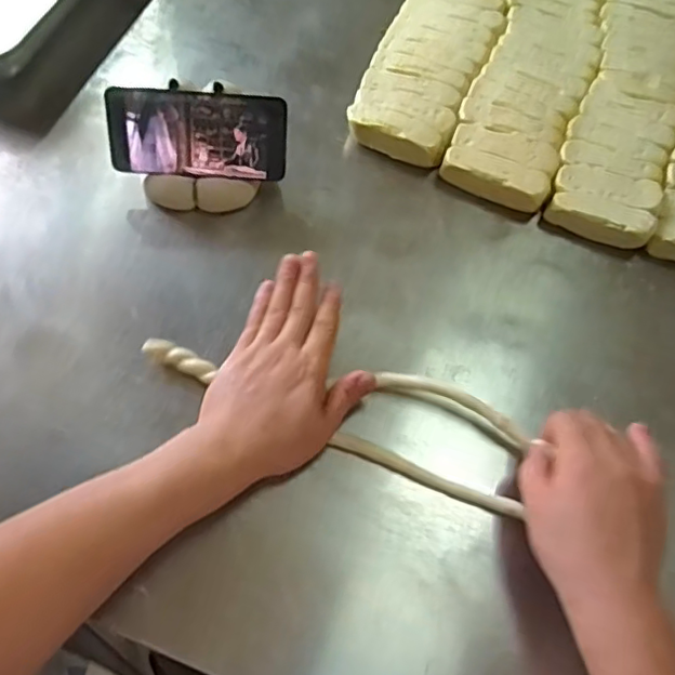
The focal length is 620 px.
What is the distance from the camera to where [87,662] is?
53.6 centimetres

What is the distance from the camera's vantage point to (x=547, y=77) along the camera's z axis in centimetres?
64.9

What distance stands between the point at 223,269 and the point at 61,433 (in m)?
0.20

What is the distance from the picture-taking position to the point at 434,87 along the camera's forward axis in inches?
25.27

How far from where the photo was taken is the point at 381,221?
0.62m

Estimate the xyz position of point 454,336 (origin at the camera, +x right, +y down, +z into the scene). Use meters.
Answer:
(0.107, 0.000, 0.571)

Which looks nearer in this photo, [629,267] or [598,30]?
[629,267]

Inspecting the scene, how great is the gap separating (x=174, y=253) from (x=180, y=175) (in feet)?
0.25

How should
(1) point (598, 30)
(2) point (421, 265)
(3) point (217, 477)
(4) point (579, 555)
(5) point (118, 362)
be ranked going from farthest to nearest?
1. (1) point (598, 30)
2. (2) point (421, 265)
3. (5) point (118, 362)
4. (3) point (217, 477)
5. (4) point (579, 555)

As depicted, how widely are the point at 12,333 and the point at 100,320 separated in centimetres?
7.5

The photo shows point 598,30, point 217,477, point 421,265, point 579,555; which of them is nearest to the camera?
point 579,555

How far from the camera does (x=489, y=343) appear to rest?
22.43 inches

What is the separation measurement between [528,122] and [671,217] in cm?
16.4

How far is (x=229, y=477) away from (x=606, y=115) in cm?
50.7

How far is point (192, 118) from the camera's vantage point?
1.892 ft

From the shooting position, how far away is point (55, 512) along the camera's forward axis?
1.325ft

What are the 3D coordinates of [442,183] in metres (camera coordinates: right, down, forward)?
(0.109, -0.160, 0.648)

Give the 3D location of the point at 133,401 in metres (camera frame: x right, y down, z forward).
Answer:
(-0.172, 0.054, 0.526)

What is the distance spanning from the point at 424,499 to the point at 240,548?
147 mm

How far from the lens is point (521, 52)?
2.171 feet

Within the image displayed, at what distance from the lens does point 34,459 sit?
0.50 metres

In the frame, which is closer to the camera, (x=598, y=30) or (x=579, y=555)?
(x=579, y=555)

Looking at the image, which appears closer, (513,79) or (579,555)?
(579,555)
